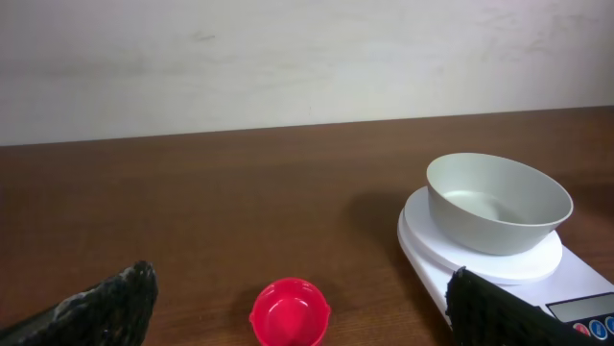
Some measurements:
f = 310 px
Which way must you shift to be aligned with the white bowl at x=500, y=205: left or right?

right

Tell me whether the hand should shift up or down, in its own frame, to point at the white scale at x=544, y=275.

down

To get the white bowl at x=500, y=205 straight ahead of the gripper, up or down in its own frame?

down

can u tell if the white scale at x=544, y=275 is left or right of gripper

right

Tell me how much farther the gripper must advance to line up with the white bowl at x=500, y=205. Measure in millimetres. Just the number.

207

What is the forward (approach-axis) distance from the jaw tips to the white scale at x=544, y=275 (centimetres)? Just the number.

12.8

